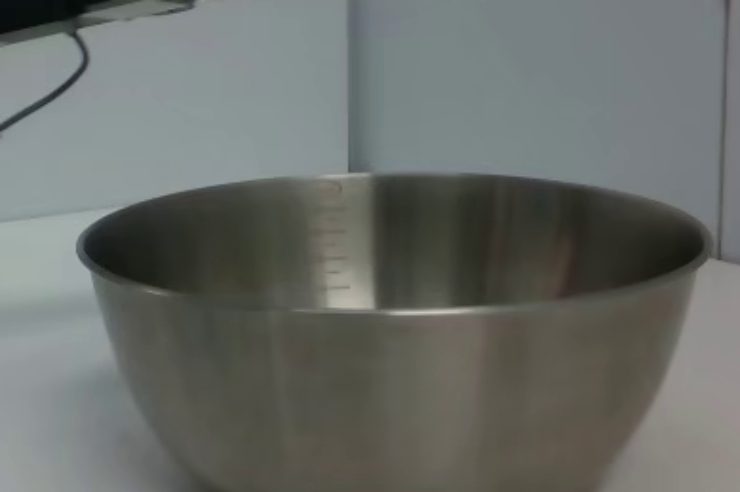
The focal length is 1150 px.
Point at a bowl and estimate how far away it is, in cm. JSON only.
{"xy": [368, 352], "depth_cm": 32.2}
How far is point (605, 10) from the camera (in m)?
0.75
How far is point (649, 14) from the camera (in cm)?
71.7
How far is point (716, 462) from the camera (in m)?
0.42
